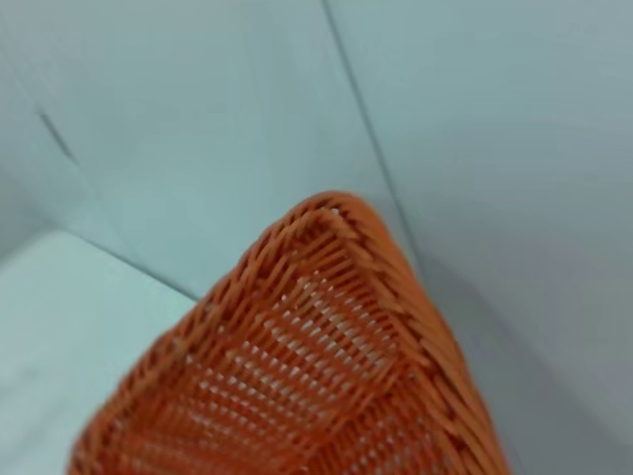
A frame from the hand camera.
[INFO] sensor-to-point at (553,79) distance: 210 millimetres
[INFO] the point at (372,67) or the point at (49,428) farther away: the point at (49,428)
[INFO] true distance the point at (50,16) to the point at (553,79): 352 millimetres
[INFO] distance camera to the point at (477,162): 257 millimetres
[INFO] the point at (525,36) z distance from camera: 207 millimetres
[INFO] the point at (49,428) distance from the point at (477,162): 460 millimetres
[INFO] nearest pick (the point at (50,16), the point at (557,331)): the point at (557,331)
